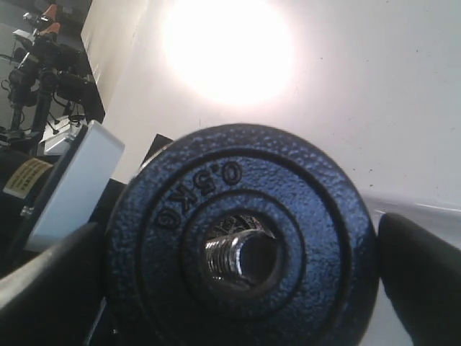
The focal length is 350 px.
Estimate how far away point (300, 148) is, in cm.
10.3
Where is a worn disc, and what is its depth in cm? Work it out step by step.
Location: (260, 172)
Edge pixels: (109, 234), (375, 235)
Span in pixels = sqrt((375 - 109)^2 + (235 - 234)^2) = 266 px
Real span: about 7.6 cm
Distance = focal length * real span / span in pixels = 350 * 7.6 / 266 = 10.0 cm
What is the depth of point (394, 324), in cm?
21.0
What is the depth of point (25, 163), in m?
0.251
